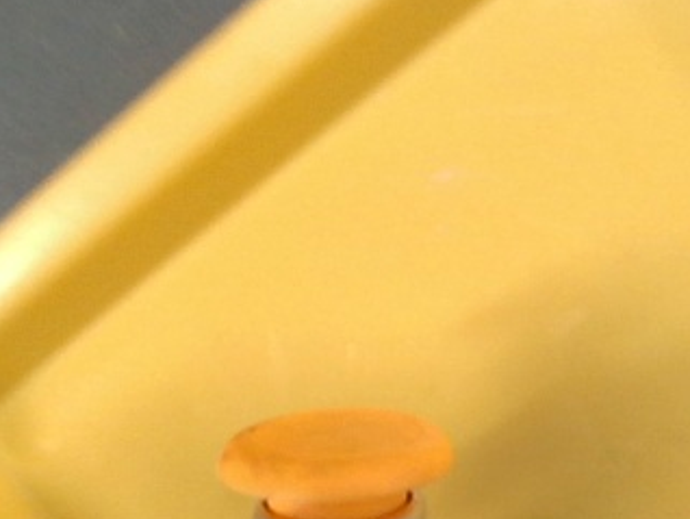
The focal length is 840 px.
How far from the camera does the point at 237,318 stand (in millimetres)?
200

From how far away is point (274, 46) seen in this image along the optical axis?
0.538ft

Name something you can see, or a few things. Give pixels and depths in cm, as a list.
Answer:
- yellow-capped button [335, 500]: 13.1 cm

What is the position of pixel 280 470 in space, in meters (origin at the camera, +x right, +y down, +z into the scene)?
(-0.010, 0.034, 0.133)

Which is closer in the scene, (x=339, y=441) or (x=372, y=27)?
(x=339, y=441)

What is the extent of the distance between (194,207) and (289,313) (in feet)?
0.11

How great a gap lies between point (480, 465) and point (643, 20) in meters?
0.11

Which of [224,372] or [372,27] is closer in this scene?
[372,27]

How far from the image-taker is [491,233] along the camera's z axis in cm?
19.0

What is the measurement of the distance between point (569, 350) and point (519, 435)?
0.077 feet

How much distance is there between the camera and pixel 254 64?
0.17m

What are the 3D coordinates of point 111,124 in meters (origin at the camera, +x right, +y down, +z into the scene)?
(-0.053, -0.030, 0.199)

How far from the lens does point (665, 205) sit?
18.4 cm

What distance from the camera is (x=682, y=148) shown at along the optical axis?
0.18m

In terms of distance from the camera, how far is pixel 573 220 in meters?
0.19

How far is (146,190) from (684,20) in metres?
0.12

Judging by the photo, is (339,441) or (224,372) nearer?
(339,441)

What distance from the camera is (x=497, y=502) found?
19.8cm
